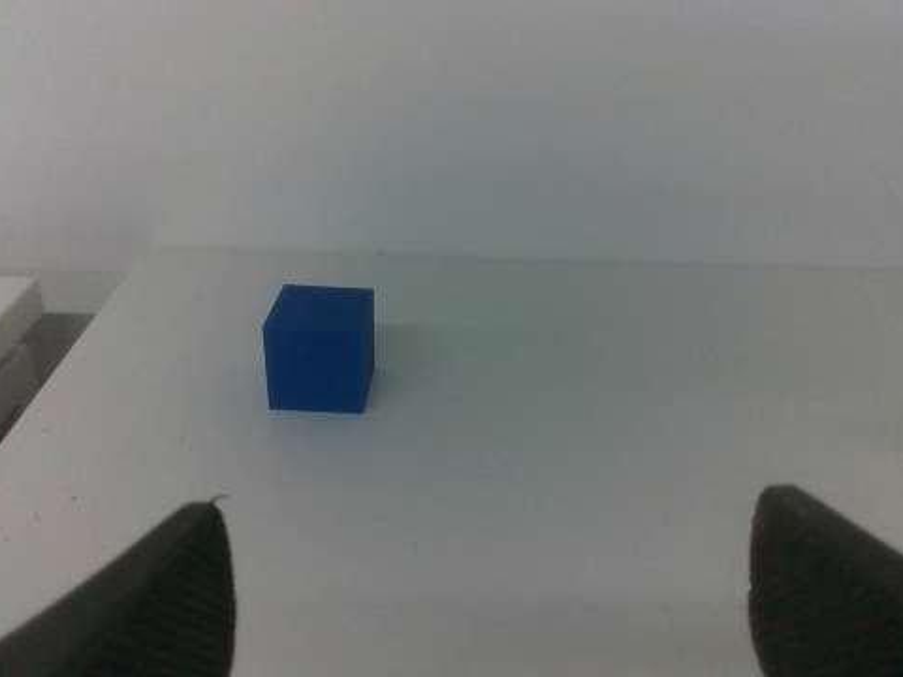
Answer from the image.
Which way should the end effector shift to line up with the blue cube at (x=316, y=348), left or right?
left
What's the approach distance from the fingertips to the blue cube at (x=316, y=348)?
about 12.0 in
